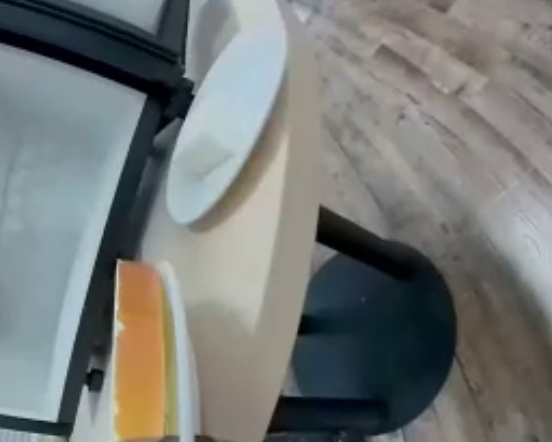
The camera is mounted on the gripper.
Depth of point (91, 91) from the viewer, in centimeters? 30 cm
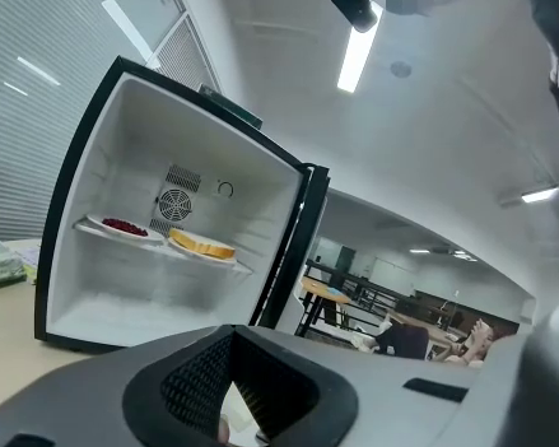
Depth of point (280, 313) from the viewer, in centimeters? 39 cm
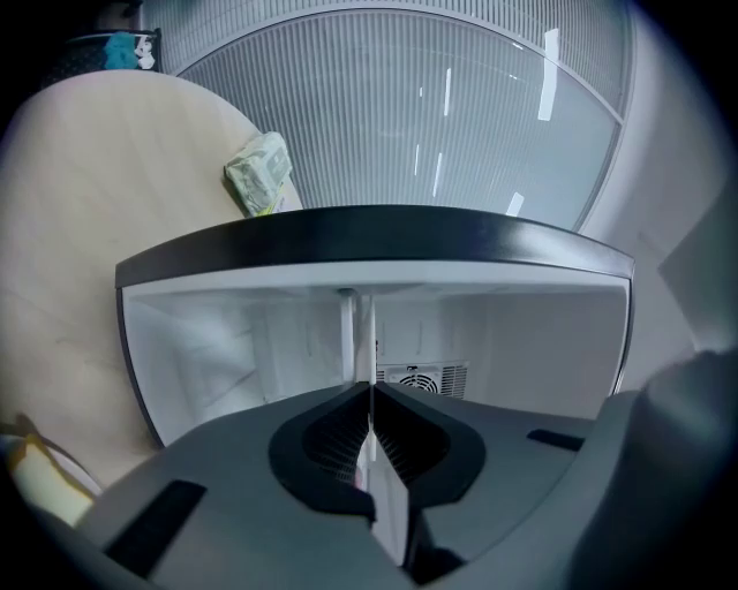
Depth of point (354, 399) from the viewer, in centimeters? 9 cm
